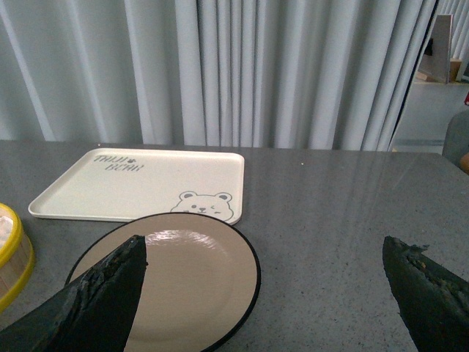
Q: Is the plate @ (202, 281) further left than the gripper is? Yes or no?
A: yes
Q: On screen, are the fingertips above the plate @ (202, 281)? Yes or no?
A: Yes.
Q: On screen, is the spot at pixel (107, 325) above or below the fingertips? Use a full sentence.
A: The spot at pixel (107, 325) appears below the fingertips in the image.
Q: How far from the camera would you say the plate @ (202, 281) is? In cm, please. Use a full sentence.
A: The distance between the lens and the plate @ (202, 281) is 36.7 cm.
